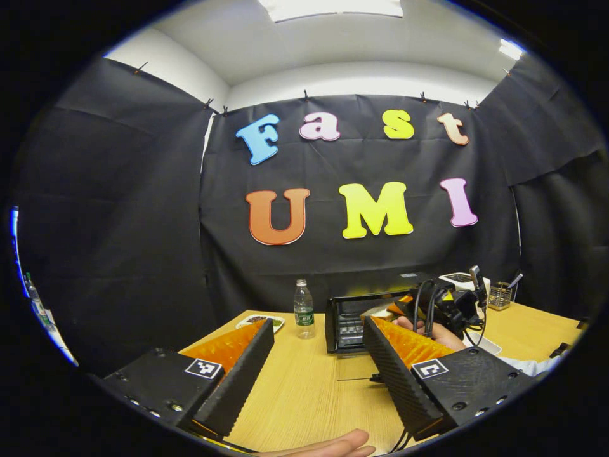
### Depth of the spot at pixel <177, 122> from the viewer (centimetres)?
74.7

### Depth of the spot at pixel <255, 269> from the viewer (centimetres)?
90.0

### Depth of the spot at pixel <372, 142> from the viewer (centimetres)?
94.5

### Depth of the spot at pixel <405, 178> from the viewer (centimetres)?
90.3

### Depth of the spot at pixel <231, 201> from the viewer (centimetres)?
95.6

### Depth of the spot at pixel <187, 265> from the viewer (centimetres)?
79.0

